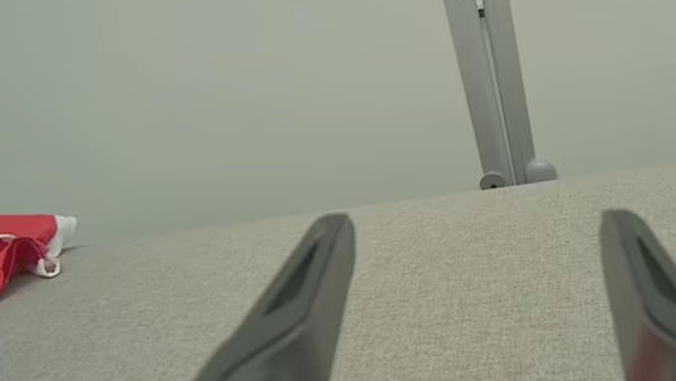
[request] between the surface at (62, 167) and the surface at (635, 126) which is further from camera
[reply] The surface at (62, 167) is farther.
[request] Tell me how far into the scene the surface at (517, 160) sits, measured from the camera.
[reply] 746 mm or so.
[request] Along the viewing direction, how far away is the surface at (493, 66)?
[reply] I'd estimate 706 mm.
[request] Which is more close to camera, the surface at (390, 99) or the surface at (456, 220)?
[reply] That's the surface at (456, 220).
[request] How far away from the viewer does the surface at (169, 69) sit?
[reply] Approximately 821 mm.
[request] I need the actual distance from the surface at (635, 126) to the surface at (517, 160), not the on-screen one.
[reply] Roughly 147 mm.
